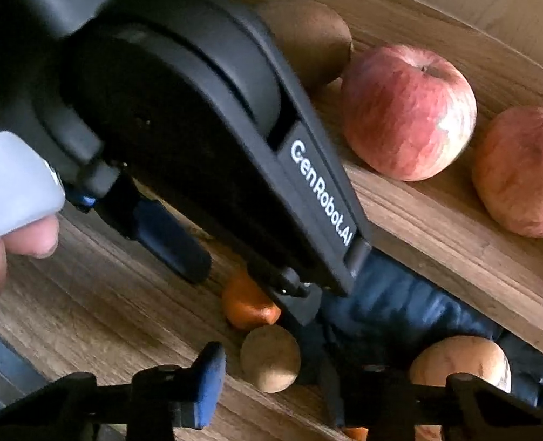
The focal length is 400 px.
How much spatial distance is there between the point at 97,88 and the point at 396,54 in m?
0.135

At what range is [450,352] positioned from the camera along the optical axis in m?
0.154

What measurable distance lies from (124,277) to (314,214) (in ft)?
0.479

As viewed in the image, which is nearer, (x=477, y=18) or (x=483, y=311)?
(x=483, y=311)

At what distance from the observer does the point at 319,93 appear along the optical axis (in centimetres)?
21.6

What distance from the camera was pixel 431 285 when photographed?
0.165 metres

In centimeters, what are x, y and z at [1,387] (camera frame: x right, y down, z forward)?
(-11.7, 6.9, 13.4)

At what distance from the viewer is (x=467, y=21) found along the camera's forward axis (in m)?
0.200

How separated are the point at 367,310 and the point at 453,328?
0.134 feet

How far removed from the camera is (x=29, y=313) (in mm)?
171

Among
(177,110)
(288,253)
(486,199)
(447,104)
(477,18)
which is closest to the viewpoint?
(177,110)

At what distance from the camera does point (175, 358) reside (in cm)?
17.4

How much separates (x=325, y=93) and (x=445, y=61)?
7.1 centimetres

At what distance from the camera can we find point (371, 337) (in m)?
0.178

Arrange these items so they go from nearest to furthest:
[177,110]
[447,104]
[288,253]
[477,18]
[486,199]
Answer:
[177,110] → [288,253] → [447,104] → [486,199] → [477,18]

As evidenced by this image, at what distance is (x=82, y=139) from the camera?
8.5 centimetres

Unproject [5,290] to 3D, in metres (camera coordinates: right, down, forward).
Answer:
(-0.139, 0.034, 0.176)

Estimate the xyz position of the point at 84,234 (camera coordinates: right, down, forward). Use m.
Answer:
(-0.105, 0.006, 0.211)

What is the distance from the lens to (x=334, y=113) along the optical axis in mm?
207

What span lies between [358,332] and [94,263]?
5.46 inches

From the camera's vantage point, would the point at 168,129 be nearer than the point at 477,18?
Yes

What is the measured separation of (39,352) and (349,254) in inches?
5.99
